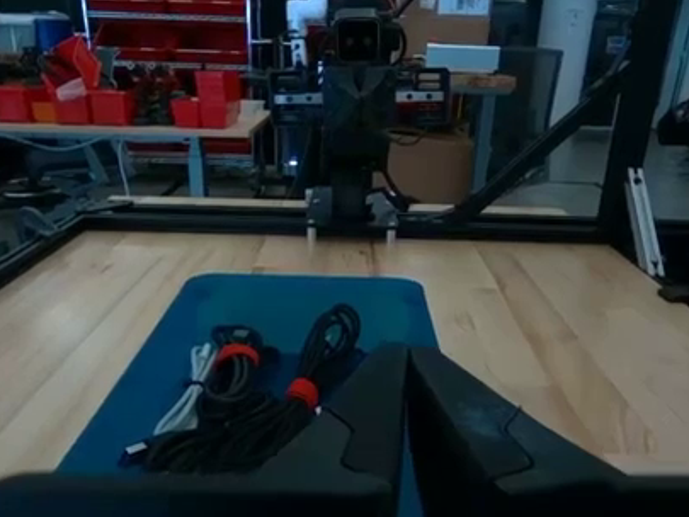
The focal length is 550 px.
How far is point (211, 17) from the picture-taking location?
3.804 meters

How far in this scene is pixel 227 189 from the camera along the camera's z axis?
3.603 metres

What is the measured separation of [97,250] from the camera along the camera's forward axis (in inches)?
27.51

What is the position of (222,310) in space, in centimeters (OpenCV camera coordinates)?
(-10.0, 4.3, 45.3)

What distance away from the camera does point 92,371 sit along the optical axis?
0.442m

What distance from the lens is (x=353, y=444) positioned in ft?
0.211

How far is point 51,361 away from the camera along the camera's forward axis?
45.4 centimetres

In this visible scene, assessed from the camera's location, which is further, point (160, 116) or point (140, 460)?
point (160, 116)

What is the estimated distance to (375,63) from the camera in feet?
1.874

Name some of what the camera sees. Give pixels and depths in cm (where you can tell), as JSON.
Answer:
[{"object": "cables", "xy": [249, 400]}, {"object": "tray", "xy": [385, 298], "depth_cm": 45.1}]

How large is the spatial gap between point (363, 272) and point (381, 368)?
1.840 feet

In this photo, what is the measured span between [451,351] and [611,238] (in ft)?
1.355

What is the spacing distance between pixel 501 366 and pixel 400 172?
202.6 centimetres

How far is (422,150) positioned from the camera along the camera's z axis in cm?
241.1

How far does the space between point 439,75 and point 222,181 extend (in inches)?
132.22

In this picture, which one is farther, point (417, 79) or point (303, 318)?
point (417, 79)

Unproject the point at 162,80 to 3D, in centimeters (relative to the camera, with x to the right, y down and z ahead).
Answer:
(-68.5, -66.9, 211.9)

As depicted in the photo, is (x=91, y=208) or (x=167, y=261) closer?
(x=167, y=261)
